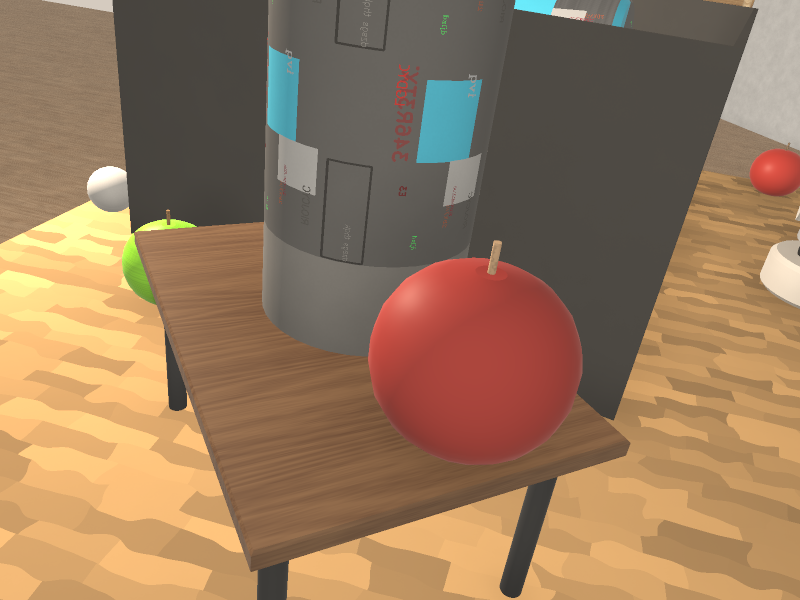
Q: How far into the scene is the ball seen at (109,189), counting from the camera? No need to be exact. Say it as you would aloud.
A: Twenty-two inches
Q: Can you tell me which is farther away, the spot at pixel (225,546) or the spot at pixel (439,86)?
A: The spot at pixel (225,546)
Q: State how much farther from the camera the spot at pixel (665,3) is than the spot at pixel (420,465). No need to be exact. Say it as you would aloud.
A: Twenty-four inches
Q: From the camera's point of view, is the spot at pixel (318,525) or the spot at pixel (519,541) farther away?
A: The spot at pixel (519,541)
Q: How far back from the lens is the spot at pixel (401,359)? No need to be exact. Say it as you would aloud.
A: Eight inches
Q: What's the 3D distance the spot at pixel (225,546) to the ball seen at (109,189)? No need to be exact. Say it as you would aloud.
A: Fifteen inches
